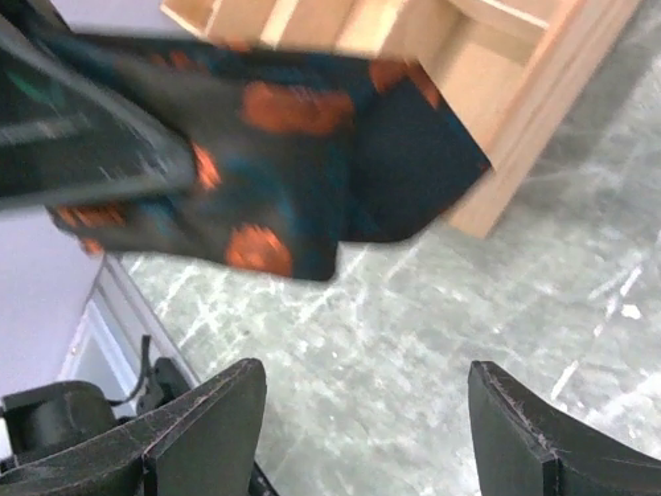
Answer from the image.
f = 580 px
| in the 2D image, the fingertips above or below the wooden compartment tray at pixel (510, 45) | below |
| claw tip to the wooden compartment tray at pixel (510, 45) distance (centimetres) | 28.0 |
